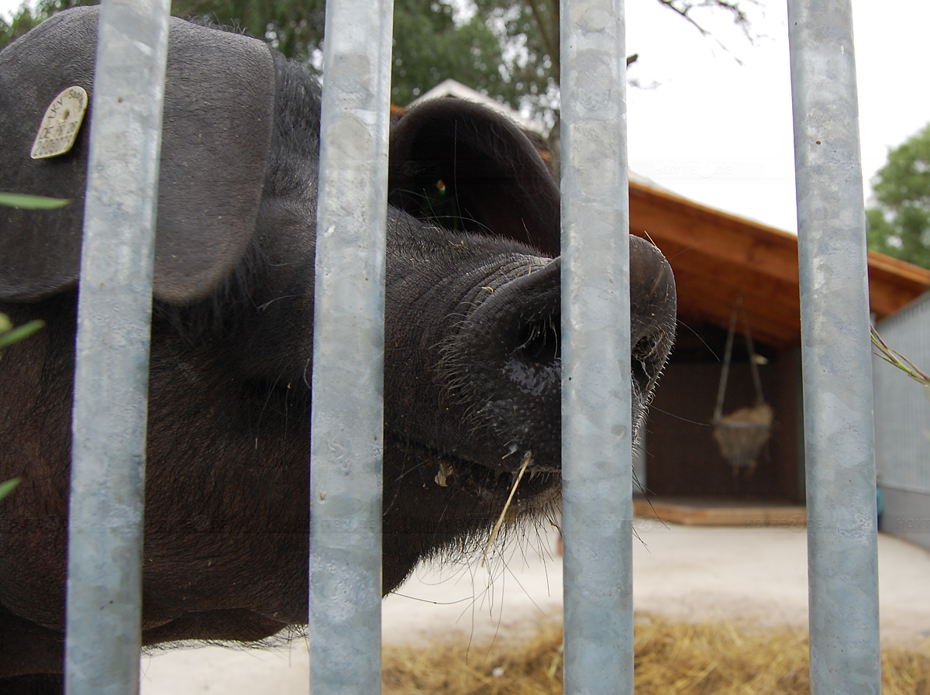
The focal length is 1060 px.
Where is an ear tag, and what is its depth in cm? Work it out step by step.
Location: (60, 124)
Endpoints: (41, 158), (80, 87)
Span in pixels = sqrt((80 - 41)^2 + (158 - 87)^2) = 81 px
True span: about 4.2 cm
Distance from the camera = focal length * true span / span in pixels = 1060 * 4.2 / 81 = 55.0 cm
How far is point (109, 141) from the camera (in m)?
0.459
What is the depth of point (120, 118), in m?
0.461
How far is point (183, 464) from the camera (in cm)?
58.7
